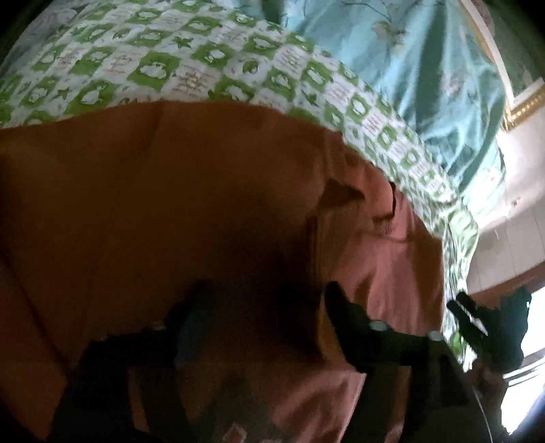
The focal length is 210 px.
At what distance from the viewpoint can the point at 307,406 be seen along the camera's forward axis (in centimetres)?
11.8

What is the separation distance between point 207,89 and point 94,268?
162 millimetres

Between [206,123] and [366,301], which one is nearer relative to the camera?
[206,123]

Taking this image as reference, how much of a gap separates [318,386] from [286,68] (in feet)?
1.035

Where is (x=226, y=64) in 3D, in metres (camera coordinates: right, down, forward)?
(-0.042, -0.160, 0.156)

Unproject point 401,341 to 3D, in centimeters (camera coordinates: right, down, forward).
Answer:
(5.0, 4.3, 6.0)

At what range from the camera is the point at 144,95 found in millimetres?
123

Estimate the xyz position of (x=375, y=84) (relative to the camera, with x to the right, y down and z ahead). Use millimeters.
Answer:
(173, -234, 248)

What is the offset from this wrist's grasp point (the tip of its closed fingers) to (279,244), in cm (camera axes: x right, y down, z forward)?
(0.8, -2.5, 1.5)

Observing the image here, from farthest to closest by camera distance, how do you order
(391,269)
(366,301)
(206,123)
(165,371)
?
1. (391,269)
2. (366,301)
3. (206,123)
4. (165,371)

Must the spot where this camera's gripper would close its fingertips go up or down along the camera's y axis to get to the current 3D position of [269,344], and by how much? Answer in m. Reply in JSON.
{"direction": "down", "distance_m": 0.040}

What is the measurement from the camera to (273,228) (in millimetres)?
145

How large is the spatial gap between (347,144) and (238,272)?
0.193 metres

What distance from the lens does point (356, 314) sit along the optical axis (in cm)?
7.9

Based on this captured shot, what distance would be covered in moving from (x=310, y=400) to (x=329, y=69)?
35.6cm

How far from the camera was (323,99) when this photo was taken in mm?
215

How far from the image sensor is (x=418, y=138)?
0.971ft

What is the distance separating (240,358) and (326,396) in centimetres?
9.1

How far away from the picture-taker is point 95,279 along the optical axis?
7.9 cm

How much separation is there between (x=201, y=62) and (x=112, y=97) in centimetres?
8.7

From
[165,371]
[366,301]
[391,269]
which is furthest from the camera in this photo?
[391,269]

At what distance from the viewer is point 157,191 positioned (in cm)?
11.0

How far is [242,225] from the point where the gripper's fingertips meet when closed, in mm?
41

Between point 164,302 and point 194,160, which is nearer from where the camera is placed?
point 164,302

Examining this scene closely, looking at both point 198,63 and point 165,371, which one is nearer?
point 165,371

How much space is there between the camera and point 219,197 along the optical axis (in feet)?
0.427

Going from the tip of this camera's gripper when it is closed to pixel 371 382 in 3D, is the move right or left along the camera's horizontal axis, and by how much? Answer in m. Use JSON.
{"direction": "right", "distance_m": 0.032}
